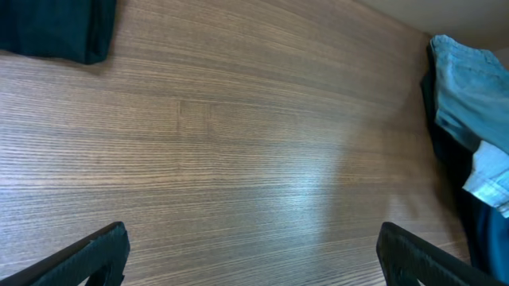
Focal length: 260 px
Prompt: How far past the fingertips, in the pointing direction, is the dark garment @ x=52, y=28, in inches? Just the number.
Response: 6.6

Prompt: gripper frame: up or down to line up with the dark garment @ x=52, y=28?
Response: up

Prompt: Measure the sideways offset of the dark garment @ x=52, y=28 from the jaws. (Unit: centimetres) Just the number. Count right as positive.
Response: -17.2

